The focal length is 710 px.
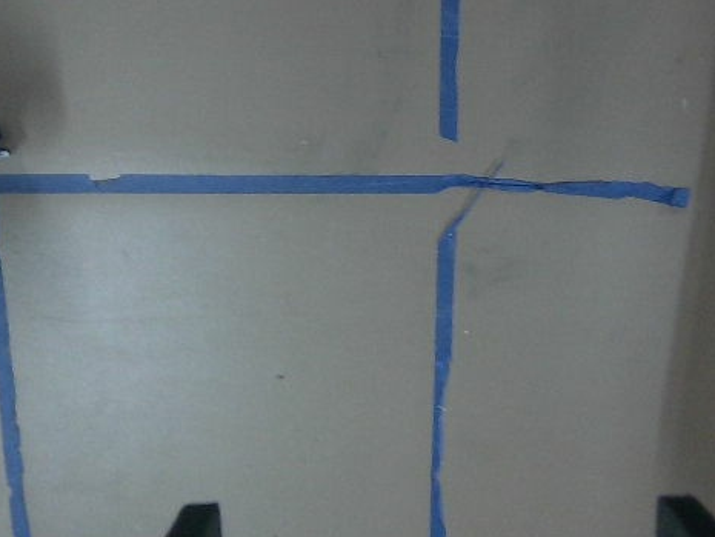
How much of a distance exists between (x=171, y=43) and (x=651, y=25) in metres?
0.249

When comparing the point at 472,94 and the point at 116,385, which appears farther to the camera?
the point at 116,385

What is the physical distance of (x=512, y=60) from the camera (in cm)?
37.0

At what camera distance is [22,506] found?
0.414 m

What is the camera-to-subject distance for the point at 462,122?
37.6cm

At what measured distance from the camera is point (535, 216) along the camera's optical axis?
387 mm

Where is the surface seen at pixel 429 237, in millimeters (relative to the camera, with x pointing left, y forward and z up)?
(-39, 388, 17)

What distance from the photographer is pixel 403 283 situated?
0.393 m

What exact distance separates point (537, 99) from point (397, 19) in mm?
85

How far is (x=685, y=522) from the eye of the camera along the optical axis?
13.1 centimetres

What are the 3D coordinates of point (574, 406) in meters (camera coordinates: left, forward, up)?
(-0.126, 0.412, -0.080)

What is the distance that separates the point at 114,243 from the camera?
38.4 cm

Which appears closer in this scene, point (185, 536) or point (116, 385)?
point (185, 536)

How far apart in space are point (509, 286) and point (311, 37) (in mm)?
171

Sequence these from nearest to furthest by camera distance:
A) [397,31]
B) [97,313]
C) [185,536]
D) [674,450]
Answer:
[185,536] < [397,31] < [97,313] < [674,450]

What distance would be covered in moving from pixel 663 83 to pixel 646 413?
18.8 cm

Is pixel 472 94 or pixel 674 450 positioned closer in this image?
pixel 472 94

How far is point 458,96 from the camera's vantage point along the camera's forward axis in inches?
14.67

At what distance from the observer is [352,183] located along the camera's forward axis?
381 mm

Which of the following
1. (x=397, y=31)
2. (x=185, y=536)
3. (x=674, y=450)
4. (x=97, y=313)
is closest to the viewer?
(x=185, y=536)

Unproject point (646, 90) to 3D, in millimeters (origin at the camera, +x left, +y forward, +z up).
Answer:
(-154, 375, 95)

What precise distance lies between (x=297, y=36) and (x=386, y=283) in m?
0.138

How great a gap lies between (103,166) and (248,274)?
0.305ft
